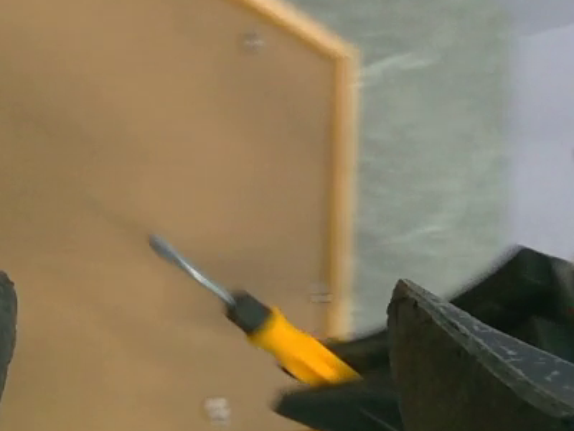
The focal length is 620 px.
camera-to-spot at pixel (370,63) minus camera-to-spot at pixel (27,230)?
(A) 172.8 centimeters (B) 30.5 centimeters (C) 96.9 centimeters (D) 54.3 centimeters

(B) 30.5 centimeters

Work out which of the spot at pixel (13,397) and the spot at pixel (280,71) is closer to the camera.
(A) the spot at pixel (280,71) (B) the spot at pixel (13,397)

(B) the spot at pixel (13,397)

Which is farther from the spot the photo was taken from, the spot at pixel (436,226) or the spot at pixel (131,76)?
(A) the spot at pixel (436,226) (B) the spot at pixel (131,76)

(A) the spot at pixel (436,226)

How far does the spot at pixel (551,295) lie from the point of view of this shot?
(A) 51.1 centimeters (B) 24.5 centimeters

(B) 24.5 centimeters

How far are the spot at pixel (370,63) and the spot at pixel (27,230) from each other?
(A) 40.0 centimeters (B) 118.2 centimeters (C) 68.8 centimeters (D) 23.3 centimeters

(A) 40.0 centimeters

